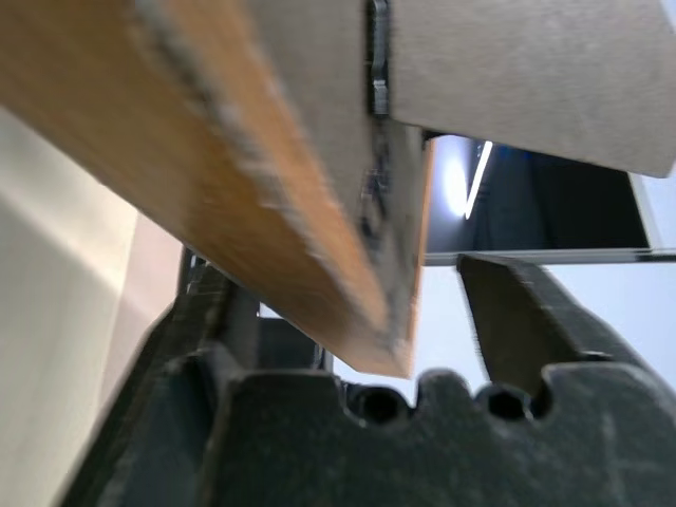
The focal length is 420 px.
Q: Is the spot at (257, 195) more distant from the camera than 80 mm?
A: no
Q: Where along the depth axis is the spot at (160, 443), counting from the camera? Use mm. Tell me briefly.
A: Approximately 60 mm.
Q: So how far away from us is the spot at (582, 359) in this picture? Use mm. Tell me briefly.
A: Estimated at 64 mm.
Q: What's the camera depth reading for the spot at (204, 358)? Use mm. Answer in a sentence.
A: The depth is 65 mm.
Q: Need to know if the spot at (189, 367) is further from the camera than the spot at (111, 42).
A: yes
